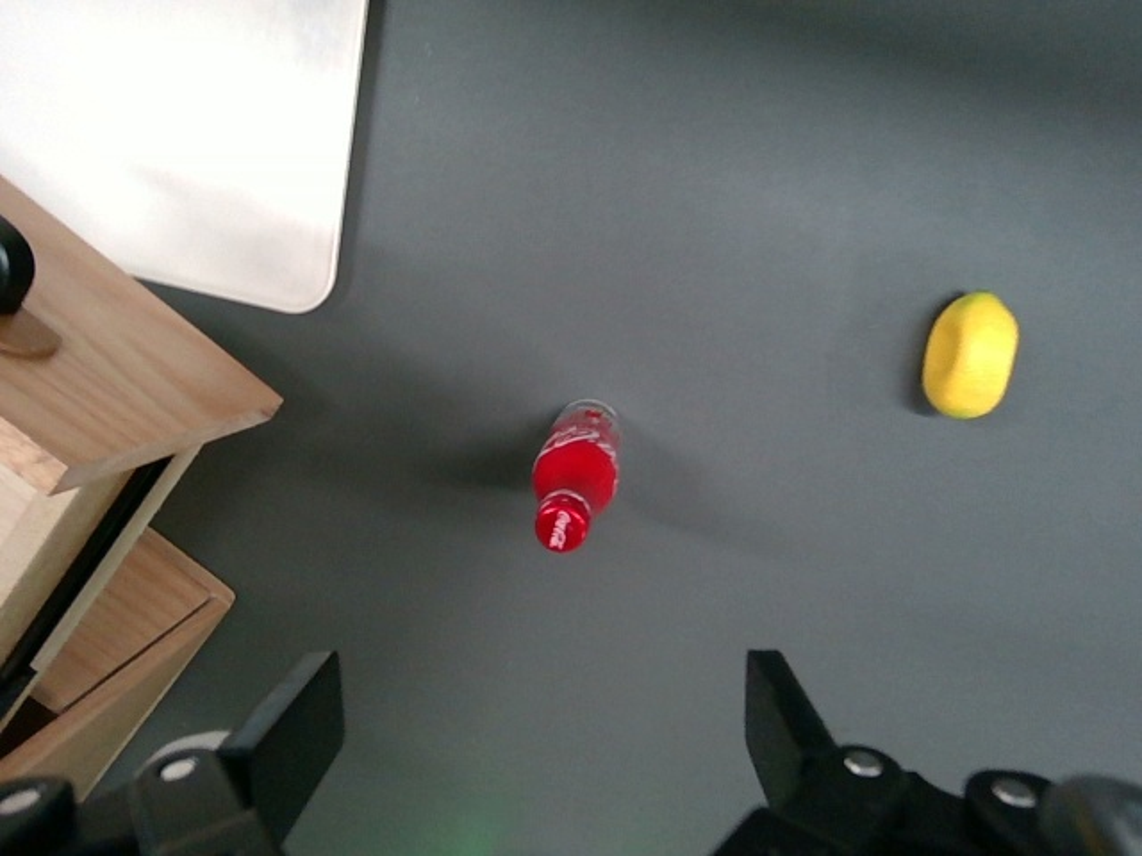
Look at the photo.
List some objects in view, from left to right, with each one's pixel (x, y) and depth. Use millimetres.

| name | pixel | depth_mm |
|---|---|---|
| wooden drawer cabinet | [100, 614] | 495 |
| red soda bottle | [575, 477] | 384 |
| yellow mango | [971, 348] | 445 |

